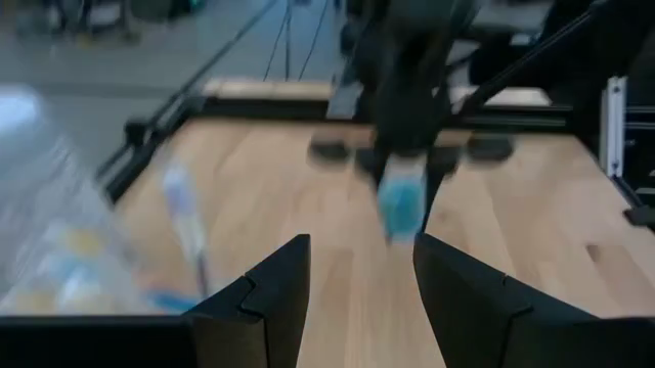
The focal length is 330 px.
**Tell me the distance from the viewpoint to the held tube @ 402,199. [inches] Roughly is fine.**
around 11 in

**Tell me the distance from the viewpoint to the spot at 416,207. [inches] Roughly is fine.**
around 11 in

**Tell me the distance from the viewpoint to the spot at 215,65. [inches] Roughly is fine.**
around 122 in

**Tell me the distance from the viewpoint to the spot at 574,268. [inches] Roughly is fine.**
around 15 in

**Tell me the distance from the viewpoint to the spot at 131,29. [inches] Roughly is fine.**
around 149 in

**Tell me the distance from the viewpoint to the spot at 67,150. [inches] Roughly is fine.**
around 11 in

